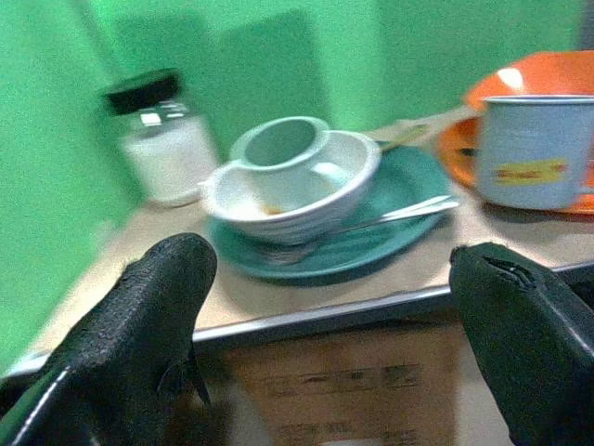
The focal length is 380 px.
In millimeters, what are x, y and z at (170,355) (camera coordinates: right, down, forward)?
(-25, 26, 74)

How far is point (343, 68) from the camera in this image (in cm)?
49.0

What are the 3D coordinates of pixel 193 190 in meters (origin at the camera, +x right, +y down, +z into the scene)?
(-0.133, -0.041, 0.476)

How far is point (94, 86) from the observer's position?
18.44 inches

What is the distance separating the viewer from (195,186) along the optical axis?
1.563 feet

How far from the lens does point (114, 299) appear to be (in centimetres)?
6.7

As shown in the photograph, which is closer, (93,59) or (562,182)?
(562,182)

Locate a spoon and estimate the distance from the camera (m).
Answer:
(394,215), 0.321 m

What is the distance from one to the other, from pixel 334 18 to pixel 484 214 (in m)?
0.30

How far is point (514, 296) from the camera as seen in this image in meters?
0.07

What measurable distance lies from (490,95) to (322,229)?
268 mm

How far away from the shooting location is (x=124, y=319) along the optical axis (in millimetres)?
63

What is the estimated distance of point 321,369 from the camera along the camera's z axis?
0.51 meters

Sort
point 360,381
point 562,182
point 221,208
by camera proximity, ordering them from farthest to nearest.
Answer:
point 360,381, point 221,208, point 562,182

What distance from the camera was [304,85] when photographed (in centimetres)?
50.0

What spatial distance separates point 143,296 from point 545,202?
0.30 metres

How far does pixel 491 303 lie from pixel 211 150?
46.6cm

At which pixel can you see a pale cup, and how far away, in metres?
[277, 147], 0.354 metres

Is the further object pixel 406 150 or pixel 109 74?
pixel 109 74
